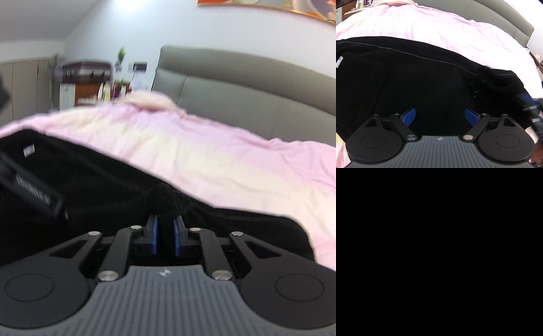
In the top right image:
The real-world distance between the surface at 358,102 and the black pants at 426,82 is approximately fifteen centimetres.
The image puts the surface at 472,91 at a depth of twenty-three centimetres.
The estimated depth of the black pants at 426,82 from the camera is twenty centimetres.
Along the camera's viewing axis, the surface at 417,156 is four centimetres out.
